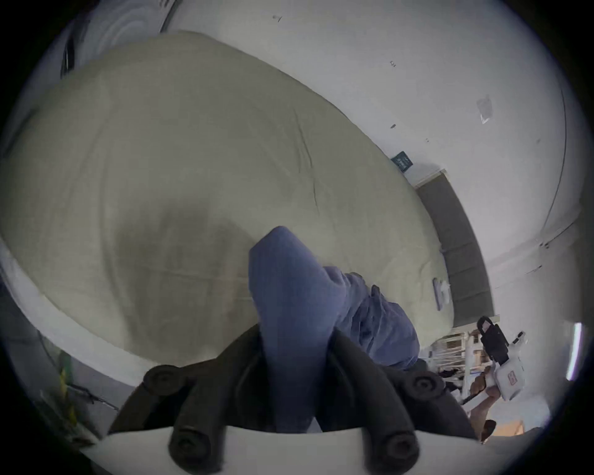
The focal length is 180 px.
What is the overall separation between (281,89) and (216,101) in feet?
1.172

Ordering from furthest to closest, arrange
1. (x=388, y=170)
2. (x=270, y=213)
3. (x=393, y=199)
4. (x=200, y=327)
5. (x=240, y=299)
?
(x=388, y=170) > (x=393, y=199) > (x=270, y=213) > (x=240, y=299) > (x=200, y=327)

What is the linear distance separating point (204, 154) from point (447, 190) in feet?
4.995

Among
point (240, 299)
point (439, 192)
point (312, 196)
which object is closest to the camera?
point (240, 299)

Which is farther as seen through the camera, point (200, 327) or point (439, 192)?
point (439, 192)

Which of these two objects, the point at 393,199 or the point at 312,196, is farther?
the point at 393,199

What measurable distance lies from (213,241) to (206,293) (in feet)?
0.205

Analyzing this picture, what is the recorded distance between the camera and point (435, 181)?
109.5 cm

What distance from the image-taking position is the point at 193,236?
0.595ft

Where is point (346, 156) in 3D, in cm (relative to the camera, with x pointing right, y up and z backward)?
(15.9, 26.9, -51.8)

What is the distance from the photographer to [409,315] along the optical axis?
1.383 feet

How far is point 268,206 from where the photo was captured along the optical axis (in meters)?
0.258

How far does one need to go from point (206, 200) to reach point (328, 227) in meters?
0.213

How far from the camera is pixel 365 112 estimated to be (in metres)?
0.868

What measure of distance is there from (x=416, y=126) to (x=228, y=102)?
1219 millimetres

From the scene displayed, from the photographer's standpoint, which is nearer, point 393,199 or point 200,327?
point 200,327

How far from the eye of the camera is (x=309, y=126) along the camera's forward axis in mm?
456

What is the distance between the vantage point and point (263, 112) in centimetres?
34.4

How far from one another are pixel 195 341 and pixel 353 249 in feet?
1.024

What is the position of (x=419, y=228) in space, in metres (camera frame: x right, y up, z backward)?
(0.667, 0.056, -0.805)

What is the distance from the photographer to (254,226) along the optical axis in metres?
0.233

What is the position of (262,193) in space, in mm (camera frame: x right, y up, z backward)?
(-54, 69, -259)

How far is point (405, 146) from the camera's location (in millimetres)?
1015
